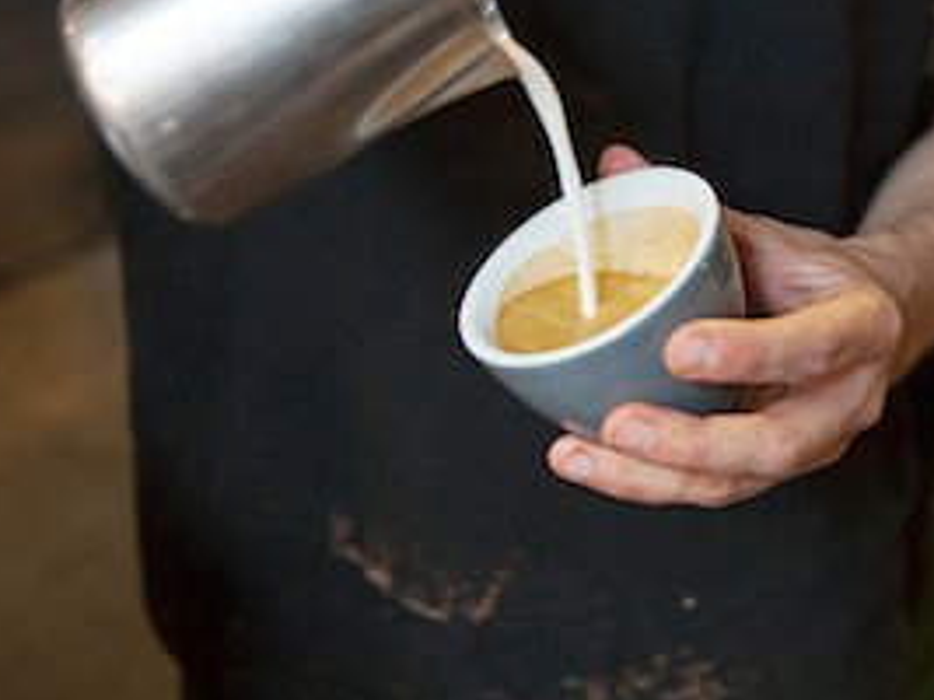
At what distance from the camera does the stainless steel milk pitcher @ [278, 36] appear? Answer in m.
Approx. 0.736 m.
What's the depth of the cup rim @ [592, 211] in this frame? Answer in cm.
Approx. 82.0 cm.
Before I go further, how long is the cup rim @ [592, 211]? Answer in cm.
Approx. 8.9 cm.
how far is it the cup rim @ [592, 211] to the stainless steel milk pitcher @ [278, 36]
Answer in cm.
Approx. 12.8 cm.
